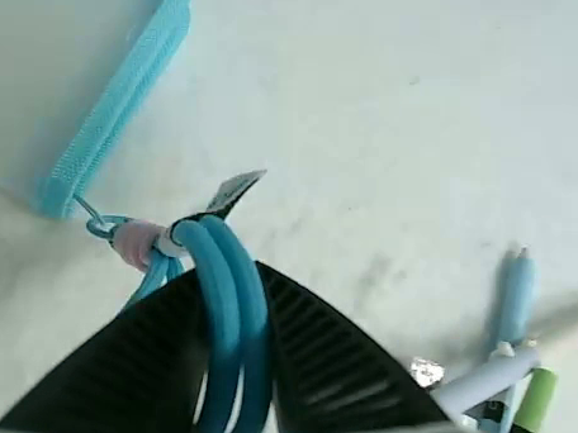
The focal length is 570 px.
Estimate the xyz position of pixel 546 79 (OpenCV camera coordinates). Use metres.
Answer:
(0.138, -0.074, 0.311)

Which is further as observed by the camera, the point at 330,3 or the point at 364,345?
the point at 330,3

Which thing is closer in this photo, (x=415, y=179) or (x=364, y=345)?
(x=364, y=345)

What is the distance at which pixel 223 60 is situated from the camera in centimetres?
26.1

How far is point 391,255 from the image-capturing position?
0.258m

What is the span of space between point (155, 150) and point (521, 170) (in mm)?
180

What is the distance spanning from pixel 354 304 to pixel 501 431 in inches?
3.02

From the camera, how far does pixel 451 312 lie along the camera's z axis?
0.848 feet

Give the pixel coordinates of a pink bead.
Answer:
[141,243]

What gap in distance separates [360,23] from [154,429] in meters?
0.246

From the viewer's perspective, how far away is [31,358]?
0.207 meters

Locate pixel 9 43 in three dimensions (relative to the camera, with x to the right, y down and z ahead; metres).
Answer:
(-0.118, -0.073, 0.236)

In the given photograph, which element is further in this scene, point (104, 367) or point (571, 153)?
point (571, 153)

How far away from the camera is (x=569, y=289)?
0.278 m

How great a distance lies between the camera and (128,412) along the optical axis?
89 millimetres

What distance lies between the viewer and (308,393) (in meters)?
0.094

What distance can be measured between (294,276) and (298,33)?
120 millimetres

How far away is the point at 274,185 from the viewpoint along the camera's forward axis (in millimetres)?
251
